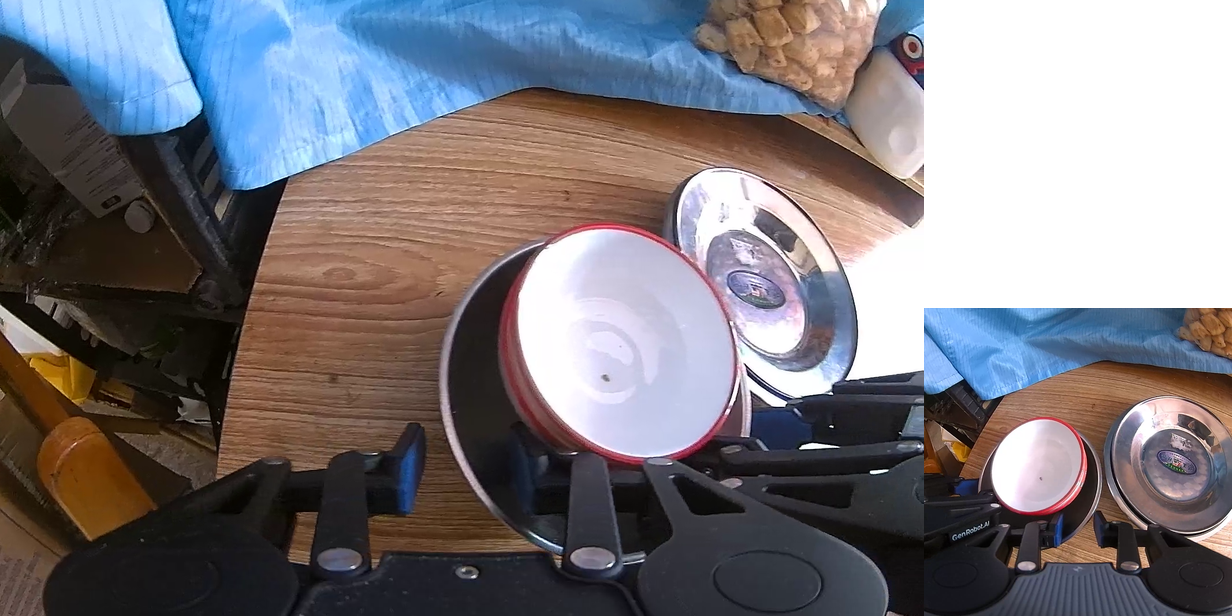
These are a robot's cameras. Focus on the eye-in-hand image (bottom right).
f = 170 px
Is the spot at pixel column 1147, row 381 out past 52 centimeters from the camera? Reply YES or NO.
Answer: NO
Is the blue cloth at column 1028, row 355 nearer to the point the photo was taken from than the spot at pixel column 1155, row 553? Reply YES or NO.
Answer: NO
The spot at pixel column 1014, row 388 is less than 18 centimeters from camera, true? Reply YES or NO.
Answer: NO
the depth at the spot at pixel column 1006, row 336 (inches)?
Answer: The depth is 8.8 inches.
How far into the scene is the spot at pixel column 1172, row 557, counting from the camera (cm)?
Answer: 5.4 centimeters or so.
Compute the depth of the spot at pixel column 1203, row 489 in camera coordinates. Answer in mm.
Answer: I'd say 156 millimeters.
